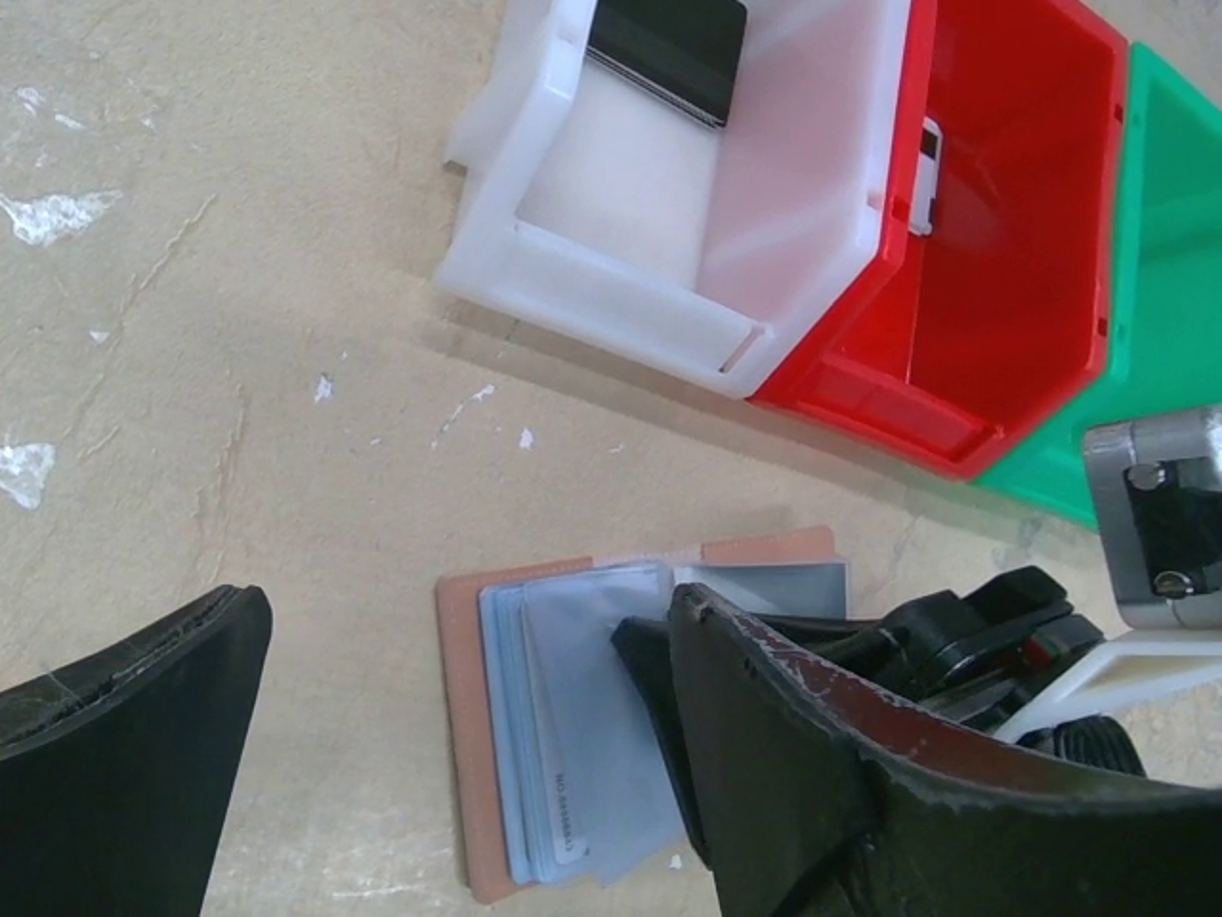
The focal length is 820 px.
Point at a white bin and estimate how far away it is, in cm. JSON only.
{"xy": [665, 237], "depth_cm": 31.1}
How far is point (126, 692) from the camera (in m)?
0.09
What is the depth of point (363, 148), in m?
0.26
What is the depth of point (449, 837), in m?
0.26
